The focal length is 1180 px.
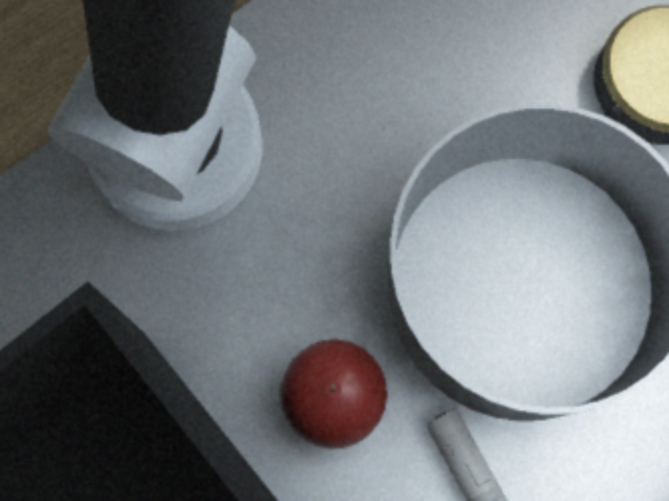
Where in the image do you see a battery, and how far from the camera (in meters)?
(471, 471), 0.682 meters

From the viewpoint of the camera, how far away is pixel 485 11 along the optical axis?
76.3 centimetres

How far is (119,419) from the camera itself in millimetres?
706

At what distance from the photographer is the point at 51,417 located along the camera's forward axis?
69.3 centimetres

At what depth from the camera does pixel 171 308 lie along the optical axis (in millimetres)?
722

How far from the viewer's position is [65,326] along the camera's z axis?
559mm

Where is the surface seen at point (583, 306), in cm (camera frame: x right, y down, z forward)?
(15.2, 3.4, 71.8)

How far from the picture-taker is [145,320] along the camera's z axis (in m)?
0.721

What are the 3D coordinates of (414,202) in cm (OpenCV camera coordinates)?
(4.8, -2.9, 70.4)

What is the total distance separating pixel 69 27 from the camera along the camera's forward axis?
1525 mm

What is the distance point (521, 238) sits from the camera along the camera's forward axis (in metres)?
0.727

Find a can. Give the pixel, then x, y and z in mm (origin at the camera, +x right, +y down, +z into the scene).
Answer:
[665,73], at (205, -109, 717)
